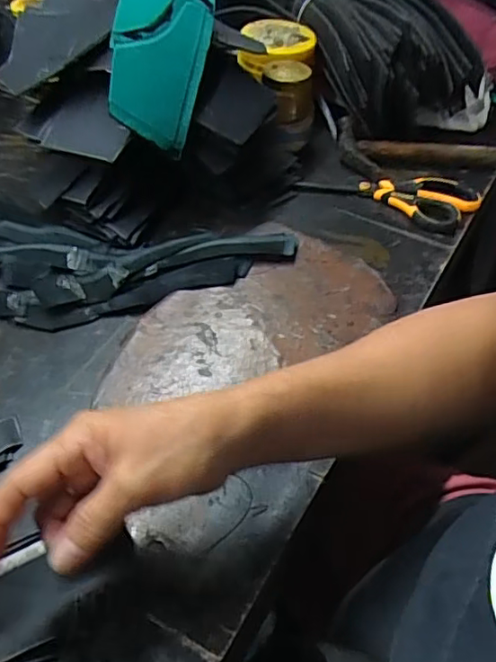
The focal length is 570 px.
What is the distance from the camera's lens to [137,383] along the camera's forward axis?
16.51 inches

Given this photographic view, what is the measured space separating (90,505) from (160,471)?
39mm

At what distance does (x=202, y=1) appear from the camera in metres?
0.53

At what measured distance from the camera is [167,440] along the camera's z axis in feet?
0.90

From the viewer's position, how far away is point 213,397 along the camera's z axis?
0.30 metres

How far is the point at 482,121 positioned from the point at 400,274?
30.2 cm

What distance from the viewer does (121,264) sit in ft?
1.71

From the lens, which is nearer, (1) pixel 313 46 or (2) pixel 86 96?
(2) pixel 86 96

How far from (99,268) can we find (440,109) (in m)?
0.46

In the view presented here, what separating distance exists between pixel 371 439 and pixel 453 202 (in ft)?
1.18

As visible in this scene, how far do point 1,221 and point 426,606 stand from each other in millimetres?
521

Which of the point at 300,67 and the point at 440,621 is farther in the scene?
the point at 300,67

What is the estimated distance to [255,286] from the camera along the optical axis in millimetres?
496

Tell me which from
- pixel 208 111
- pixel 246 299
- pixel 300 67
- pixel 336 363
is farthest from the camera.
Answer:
pixel 300 67

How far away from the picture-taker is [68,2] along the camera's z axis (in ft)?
1.91

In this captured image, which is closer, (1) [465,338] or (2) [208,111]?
(1) [465,338]

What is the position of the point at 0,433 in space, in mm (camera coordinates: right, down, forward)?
(-179, 74, 403)

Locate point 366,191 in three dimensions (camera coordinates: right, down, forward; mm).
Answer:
(129, -152, 629)

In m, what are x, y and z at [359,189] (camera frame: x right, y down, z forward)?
(0.122, -0.154, 0.631)

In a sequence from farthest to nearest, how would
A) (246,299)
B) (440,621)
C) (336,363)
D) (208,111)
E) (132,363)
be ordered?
(208,111), (246,299), (132,363), (336,363), (440,621)

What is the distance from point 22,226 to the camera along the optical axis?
0.58 meters

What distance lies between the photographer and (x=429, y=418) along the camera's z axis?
1.135ft

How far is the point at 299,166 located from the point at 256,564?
0.45m
